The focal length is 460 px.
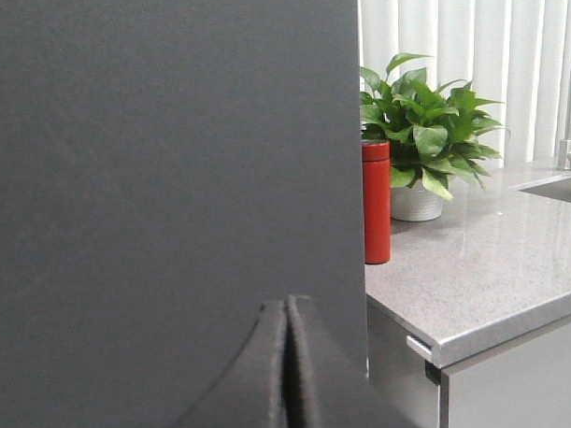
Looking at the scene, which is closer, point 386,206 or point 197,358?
point 197,358

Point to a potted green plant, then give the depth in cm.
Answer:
[420,148], 86.7 cm

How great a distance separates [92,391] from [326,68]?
14.66 inches

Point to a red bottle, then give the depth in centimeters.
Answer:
[376, 202], 79.1 centimeters

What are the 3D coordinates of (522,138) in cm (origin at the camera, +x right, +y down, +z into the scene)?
(70.3, -22.3, 135.7)

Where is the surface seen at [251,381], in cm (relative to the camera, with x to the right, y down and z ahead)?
(-0.6, 2.8, 7.6)

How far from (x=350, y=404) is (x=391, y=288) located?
2.266 feet

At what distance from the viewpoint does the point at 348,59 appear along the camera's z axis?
44.7 centimetres

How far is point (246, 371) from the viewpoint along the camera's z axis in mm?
79

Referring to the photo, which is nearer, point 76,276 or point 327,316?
point 76,276

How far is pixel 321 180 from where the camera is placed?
467 millimetres

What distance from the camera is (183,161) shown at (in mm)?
407

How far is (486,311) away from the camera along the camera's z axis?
0.65m

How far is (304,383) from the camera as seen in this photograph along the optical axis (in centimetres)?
7.8

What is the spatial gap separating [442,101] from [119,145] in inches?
28.69

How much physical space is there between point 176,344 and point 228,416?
405 millimetres

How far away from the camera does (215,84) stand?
0.40 meters

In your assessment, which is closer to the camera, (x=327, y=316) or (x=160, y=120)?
(x=160, y=120)

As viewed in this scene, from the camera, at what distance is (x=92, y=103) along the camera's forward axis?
366 mm
